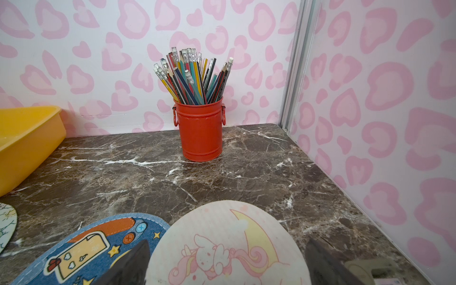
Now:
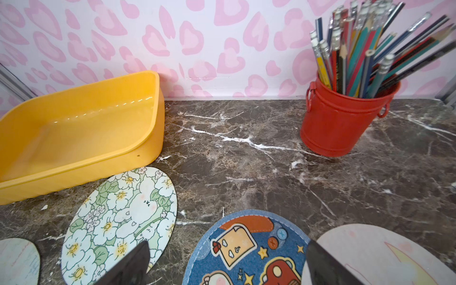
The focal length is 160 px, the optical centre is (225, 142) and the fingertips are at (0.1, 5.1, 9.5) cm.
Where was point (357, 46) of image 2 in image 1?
[181, 72]
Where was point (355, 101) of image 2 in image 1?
[194, 108]
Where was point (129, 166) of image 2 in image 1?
out of view
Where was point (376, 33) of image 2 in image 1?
[189, 65]
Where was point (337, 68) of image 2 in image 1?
[174, 85]
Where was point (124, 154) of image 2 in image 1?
out of view
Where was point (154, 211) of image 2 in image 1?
out of view
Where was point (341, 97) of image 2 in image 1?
[186, 106]
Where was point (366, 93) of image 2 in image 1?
[197, 102]
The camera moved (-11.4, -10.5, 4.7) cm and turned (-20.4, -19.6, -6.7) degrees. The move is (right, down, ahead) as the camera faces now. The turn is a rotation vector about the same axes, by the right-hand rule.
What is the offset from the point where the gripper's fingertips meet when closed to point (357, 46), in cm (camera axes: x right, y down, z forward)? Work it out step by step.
In image 1: (181, 72)
Lens distortion: small
With the camera's turn undone = (181, 72) rotated by (20.4, 19.6, 6.7) degrees = (247, -12)
Shift in x = 247 - 357 = -110 px
Pixels from centre = 247 - 225 = 22 px
Depth = (focal length * move right - pixels from centre * move ahead) / shift = (160 * (-11.4) - 22 * 4.7) / (-110) = (-1824 - 103.4) / (-110) = -1927.4 / (-110) = 17.5 cm
Right of the camera: about 14.5 cm
Down from the camera: about -9.8 cm
Offset = (right, down, depth) - fingertips = (14.5, -9.8, 17.5) - (0.1, 5.1, 9.5) = (14.4, -14.9, 8.0) cm
Between the fingers? no
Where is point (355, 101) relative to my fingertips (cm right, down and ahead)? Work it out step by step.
In image 1: (194, 108)
Lens distortion: small
With the camera's turn undone = (194, 108) rotated by (20.4, 19.6, 6.7) degrees = (258, 40)
Shift in x = 258 - 355 = -97 px
Pixels from centre = 258 - 225 = 33 px
Depth = (focal length * move right - pixels from centre * move ahead) / shift = (160 * (-11.4) - 33 * 4.7) / (-97) = (-1824 - 155.1) / (-97) = -1979.1 / (-97) = 20.4 cm
Right of the camera: about 16.6 cm
Down from the camera: about -4.9 cm
Offset = (right, down, depth) - fingertips = (16.6, -4.9, 20.4) - (0.1, 5.1, 9.5) = (16.5, -10.0, 10.9) cm
Between the fingers? no
